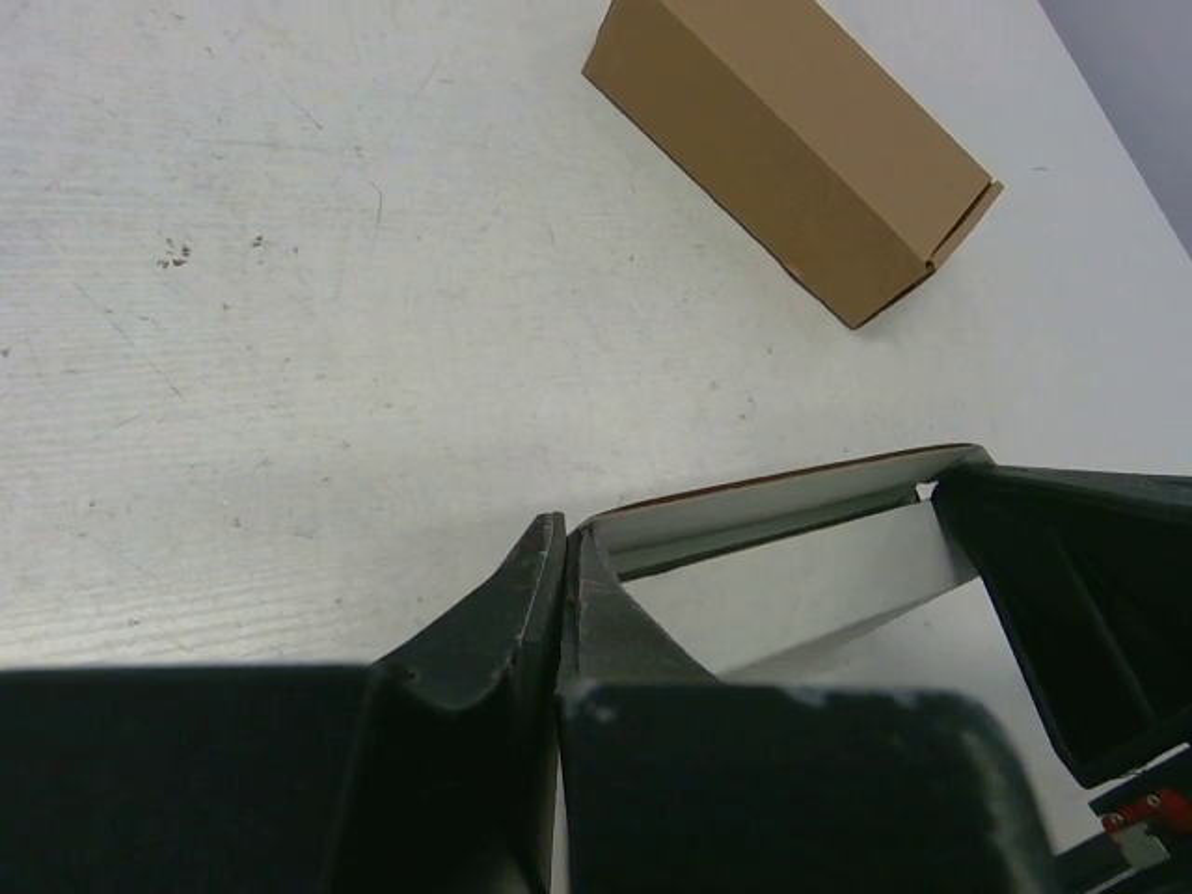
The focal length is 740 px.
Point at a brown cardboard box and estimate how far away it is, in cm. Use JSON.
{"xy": [768, 103], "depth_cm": 30.1}
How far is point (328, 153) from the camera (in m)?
0.271
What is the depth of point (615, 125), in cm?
33.5
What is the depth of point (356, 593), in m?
0.216
